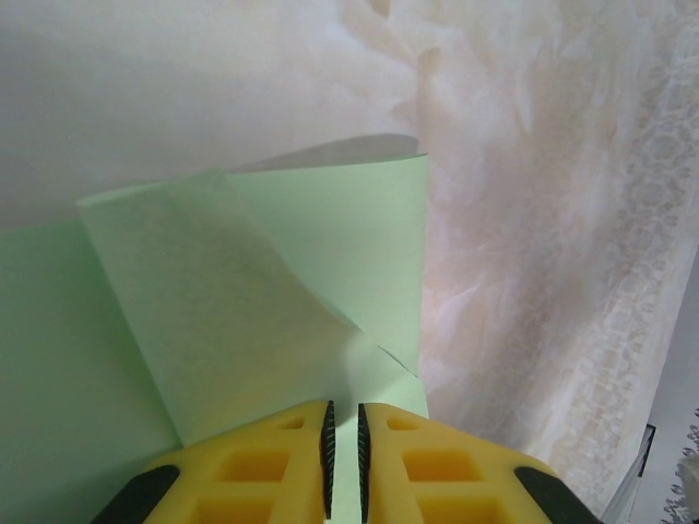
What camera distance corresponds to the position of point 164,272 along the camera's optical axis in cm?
6.2

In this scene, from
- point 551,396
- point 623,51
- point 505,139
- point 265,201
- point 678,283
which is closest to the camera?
point 265,201

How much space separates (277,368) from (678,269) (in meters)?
0.465

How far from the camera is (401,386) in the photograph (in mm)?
114

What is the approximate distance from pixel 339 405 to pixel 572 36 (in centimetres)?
13.4

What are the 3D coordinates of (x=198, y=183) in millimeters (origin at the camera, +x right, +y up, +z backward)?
(-21, 12, -62)

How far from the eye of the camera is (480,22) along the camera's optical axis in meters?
0.100

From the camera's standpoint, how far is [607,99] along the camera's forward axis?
0.557 ft

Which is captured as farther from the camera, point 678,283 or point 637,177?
point 678,283

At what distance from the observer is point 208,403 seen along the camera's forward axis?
0.238 ft

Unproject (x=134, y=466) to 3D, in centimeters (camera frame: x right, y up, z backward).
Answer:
(-3.2, -3.1, -6.6)

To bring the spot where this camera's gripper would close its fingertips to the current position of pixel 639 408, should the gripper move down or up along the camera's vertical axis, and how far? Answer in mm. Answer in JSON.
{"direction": "down", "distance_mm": 115}

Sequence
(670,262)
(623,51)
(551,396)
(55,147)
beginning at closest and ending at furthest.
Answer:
(55,147), (623,51), (551,396), (670,262)

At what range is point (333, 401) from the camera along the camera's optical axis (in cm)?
9.5

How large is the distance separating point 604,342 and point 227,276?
270 millimetres

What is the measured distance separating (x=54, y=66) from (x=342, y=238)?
52 millimetres

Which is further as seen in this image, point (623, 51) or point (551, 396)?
point (551, 396)

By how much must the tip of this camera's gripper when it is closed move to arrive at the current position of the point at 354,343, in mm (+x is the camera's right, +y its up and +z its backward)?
(2, 17, -1)

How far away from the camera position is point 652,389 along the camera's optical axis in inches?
18.77

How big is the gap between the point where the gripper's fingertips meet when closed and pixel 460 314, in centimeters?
5.1

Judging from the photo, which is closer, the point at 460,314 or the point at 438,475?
the point at 438,475

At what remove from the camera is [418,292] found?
0.352 feet

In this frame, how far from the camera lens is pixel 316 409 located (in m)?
0.084

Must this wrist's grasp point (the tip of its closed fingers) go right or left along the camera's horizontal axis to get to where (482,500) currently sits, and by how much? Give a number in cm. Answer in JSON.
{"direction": "right", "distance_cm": 1.8}

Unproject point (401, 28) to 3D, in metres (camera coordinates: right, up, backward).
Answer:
(0.012, 0.046, -0.083)

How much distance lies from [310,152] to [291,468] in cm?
5.1

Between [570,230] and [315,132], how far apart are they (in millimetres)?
141
